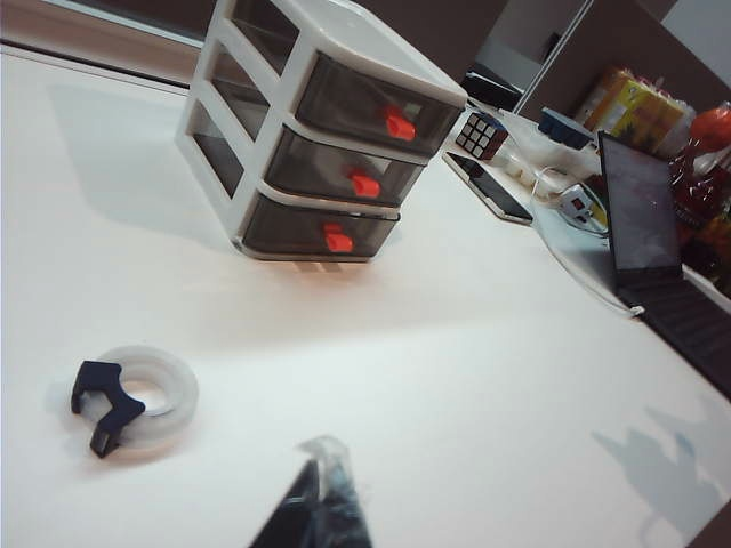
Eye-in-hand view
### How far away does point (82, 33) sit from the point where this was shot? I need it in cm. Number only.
54

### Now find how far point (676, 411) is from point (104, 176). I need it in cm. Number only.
56

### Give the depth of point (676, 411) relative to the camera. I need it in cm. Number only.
52

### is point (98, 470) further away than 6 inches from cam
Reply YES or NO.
YES

